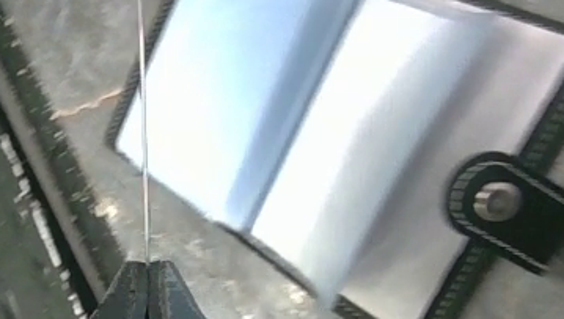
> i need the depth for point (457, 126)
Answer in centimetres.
Roughly 21.0 cm from the viewpoint.
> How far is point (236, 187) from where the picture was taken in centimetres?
Roughly 24.3 cm.
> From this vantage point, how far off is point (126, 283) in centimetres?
Its depth is about 12.0 cm.
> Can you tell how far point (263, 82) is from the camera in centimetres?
Its depth is about 24.2 cm.
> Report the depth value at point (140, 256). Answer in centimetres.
Somewhere near 27.4 cm.
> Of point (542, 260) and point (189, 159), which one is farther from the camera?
Point (189, 159) sits farther back.
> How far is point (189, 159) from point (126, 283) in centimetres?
~13.7 cm
